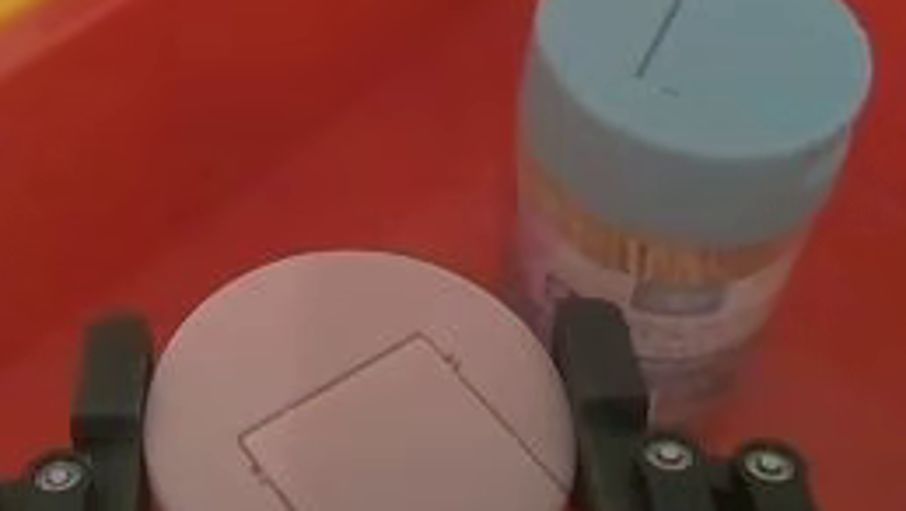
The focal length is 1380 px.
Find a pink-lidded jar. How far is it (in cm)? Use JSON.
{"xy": [358, 446], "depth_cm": 15.6}
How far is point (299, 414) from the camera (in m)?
0.16
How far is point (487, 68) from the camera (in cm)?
31.1
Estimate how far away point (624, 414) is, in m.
0.16
